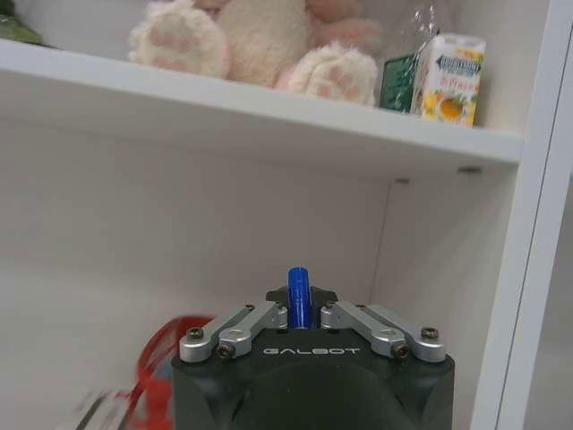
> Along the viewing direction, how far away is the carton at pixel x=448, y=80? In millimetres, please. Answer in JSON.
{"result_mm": 266}
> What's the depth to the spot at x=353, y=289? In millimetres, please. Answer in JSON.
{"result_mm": 472}
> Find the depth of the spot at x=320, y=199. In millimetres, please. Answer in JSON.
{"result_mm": 462}
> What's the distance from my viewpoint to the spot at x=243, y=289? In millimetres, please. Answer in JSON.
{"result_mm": 463}
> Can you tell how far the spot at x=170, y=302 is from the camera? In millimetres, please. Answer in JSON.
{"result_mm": 458}
